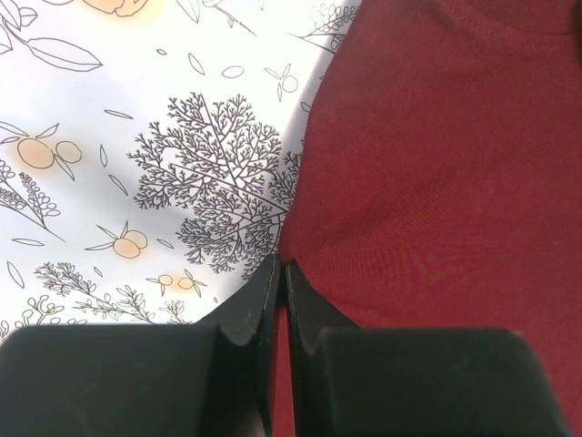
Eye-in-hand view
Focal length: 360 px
<question>the depth at the maroon cloth at <436, 164>? Reply in plain English.</question>
<answer>The camera is 14.5 cm from the maroon cloth at <436, 164>.</answer>
<question>How far back from the lens is point <139, 107>? Reply in plain English.</question>
<answer>Its depth is about 12.1 cm.</answer>
<question>Quick one: depth of point <336, 320>? Reply in plain English.</question>
<answer>Around 8.3 cm.</answer>
<question>How far is point <532, 44> from where the picture was taken? Reply in plain English.</question>
<answer>It's about 12.8 cm away.</answer>
<question>Estimate the distance from the camera to point <241, 276>. Reply in plain English.</question>
<answer>That's 16.5 cm.</answer>
<question>How far is point <501, 293> beyond point <412, 106> as seen from the camera? Reply in plain English.</question>
<answer>My estimate is 6.1 cm.</answer>
<question>How far does point <410, 136> lie from the point of view of this shot? Reply in plain English.</question>
<answer>It's roughly 13.8 cm from the lens.</answer>
